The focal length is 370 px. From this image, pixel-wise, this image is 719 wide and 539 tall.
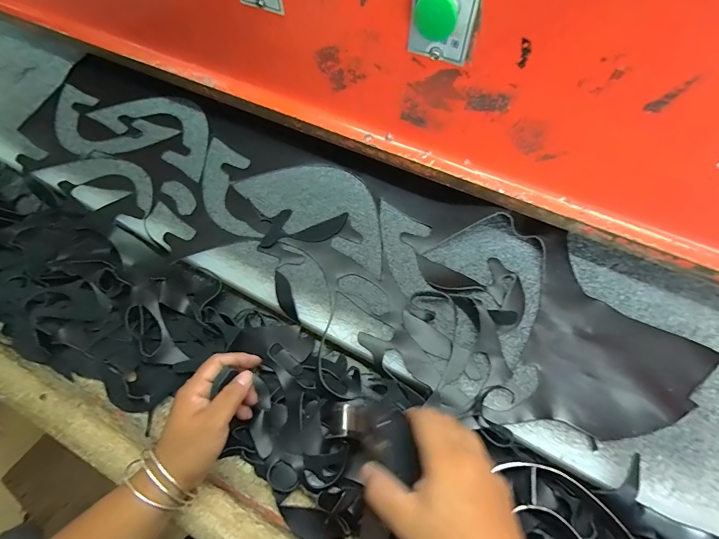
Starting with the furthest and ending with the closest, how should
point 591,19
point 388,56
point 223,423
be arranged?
point 388,56, point 223,423, point 591,19

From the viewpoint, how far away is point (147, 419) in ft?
1.389

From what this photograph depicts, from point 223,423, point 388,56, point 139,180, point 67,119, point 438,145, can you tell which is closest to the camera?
point 223,423

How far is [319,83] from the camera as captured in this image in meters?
0.471

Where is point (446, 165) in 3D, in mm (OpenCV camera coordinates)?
(111, -132, 466)

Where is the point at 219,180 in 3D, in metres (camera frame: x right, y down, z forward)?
(-0.210, -0.135, 0.556)

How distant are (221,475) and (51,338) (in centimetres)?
24.9

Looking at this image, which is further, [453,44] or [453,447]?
[453,44]

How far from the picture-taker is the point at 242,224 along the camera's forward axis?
0.520 metres

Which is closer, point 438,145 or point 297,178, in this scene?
point 438,145

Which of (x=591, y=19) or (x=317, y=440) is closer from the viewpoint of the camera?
(x=591, y=19)

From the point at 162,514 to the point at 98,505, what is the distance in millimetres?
51

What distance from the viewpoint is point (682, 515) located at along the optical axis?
1.190 feet

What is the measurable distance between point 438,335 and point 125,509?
1.100ft

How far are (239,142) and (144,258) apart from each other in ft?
0.727

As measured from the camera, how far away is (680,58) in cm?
27.8

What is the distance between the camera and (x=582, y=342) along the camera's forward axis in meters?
0.435

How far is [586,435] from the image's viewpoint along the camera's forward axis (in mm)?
394

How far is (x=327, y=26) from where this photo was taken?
39.3 cm

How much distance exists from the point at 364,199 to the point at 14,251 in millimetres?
473

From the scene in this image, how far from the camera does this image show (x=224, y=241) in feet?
1.647

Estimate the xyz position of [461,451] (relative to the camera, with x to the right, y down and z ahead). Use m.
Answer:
(0.080, 0.142, 0.294)

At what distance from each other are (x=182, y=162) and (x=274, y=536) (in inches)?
19.62
